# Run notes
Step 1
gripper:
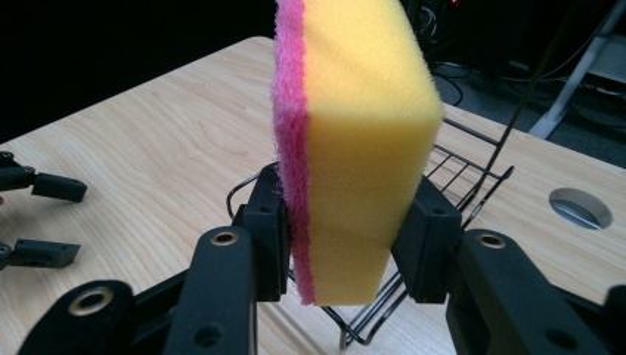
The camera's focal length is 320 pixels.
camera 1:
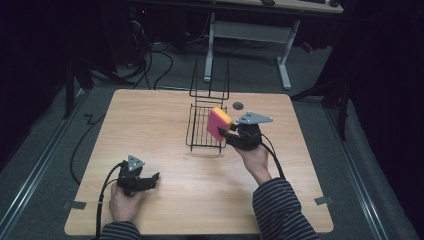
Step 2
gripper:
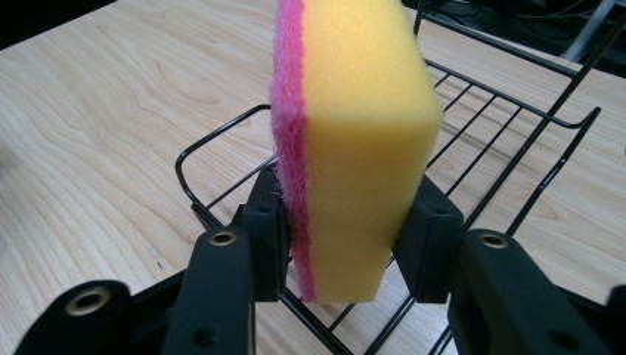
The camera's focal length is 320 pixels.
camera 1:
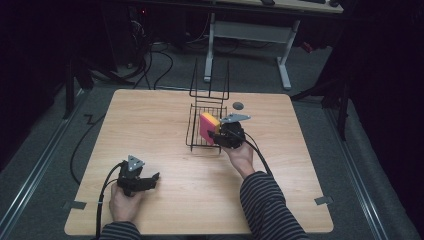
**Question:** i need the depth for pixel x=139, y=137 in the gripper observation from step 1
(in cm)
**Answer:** Around 39.9cm.

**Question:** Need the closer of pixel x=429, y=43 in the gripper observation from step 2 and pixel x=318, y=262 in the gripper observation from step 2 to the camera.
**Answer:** Pixel x=318, y=262 in the gripper observation from step 2.

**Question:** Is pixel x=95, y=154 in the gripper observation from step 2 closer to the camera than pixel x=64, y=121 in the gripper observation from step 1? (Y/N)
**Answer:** Y.

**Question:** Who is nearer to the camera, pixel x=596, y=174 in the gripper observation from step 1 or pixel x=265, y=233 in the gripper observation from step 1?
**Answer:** Pixel x=265, y=233 in the gripper observation from step 1.

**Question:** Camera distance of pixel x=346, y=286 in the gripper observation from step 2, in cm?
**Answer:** Around 10.6cm.

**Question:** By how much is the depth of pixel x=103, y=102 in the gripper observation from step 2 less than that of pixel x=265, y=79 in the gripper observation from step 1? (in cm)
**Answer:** 20.6cm.

